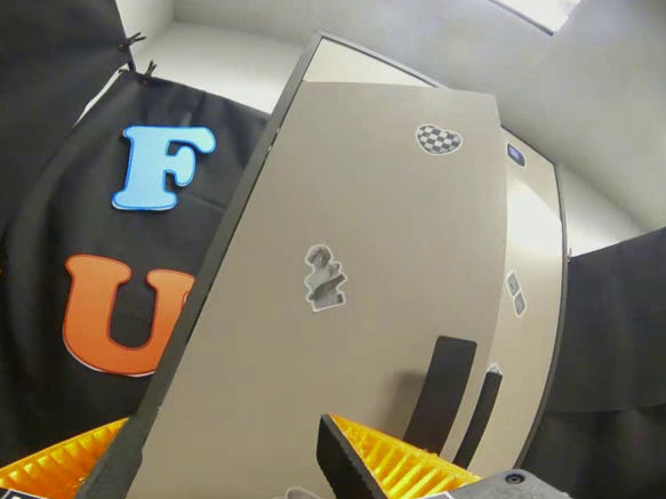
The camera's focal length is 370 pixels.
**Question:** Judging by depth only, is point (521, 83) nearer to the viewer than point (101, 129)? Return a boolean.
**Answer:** False

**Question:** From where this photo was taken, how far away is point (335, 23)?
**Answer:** Approx. 2.20 m

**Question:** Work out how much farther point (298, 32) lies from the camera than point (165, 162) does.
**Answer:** Approx. 1.40 m

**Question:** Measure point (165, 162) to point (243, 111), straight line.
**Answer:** Approx. 0.38 m

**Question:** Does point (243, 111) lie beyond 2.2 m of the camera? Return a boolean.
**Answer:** False

